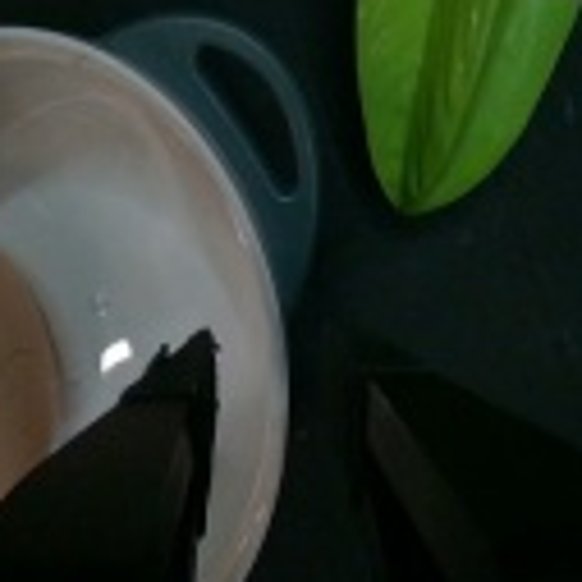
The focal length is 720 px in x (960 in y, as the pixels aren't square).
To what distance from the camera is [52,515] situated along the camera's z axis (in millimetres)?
82

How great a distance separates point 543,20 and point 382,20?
3.5cm

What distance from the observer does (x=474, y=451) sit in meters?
0.092

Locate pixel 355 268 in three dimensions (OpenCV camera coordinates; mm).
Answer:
(18, -5, 206)

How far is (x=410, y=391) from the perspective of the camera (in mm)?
108

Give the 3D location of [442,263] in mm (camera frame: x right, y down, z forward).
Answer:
(42, -6, 204)

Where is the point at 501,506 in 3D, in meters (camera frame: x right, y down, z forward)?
(0.023, 0.018, 0.082)

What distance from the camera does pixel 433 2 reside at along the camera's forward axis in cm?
16.0

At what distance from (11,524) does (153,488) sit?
17mm

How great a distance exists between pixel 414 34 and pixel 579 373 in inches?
3.56

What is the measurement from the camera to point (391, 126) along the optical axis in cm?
17.2

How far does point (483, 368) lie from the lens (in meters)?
0.207

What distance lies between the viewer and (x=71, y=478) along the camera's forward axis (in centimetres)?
8.9

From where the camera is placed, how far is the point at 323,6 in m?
0.197

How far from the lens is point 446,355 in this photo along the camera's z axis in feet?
0.680
